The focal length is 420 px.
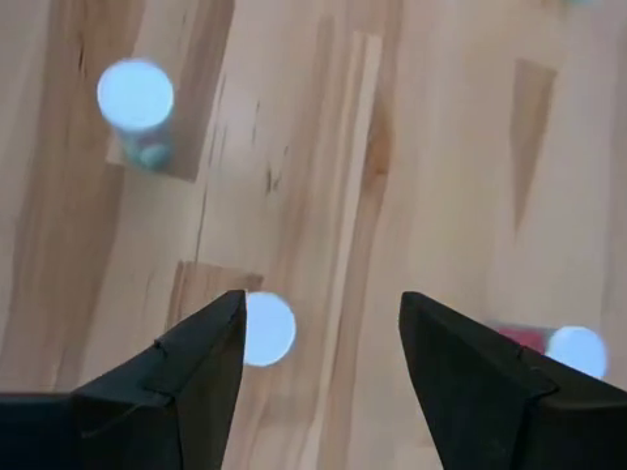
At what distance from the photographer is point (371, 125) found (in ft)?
0.809

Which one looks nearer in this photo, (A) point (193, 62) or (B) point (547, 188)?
(A) point (193, 62)

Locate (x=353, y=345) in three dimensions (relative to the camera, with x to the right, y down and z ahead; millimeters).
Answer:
(21, 60, 230)

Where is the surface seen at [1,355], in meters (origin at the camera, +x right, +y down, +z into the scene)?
(-0.139, 0.054, 0.180)

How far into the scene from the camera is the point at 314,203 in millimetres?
231

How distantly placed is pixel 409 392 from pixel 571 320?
12.1 cm

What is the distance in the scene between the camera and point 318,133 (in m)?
0.236

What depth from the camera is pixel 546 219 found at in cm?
27.7

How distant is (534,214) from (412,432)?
6.09 inches

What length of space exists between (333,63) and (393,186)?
78mm

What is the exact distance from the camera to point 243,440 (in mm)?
208

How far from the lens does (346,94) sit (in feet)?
0.801

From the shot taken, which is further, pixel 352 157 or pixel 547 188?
pixel 547 188

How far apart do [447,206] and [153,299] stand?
0.568 ft

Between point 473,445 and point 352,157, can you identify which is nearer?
point 473,445

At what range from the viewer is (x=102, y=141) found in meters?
0.202

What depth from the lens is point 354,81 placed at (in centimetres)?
24.6

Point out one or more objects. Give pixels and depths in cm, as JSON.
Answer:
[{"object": "upright bottle", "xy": [268, 325], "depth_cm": 15.9}]
